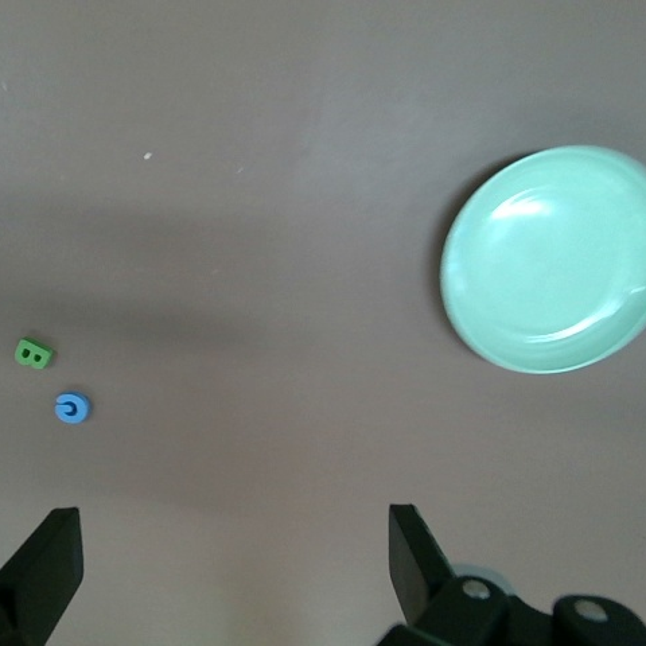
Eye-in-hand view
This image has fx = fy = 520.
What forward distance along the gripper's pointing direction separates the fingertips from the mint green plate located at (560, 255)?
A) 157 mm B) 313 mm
B)
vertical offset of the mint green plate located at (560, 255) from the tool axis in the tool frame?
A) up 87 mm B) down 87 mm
A)
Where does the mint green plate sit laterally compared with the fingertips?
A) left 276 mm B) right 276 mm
B)
